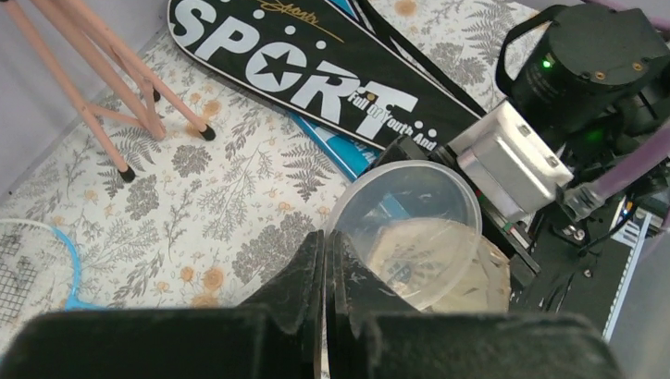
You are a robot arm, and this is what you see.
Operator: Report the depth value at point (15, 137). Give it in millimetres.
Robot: 602mm
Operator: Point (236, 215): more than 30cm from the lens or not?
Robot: yes
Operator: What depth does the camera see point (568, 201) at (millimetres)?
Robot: 185mm
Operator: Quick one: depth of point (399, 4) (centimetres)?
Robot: 72.9cm
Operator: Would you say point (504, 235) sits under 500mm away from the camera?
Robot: yes
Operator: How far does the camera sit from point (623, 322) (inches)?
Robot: 20.2in
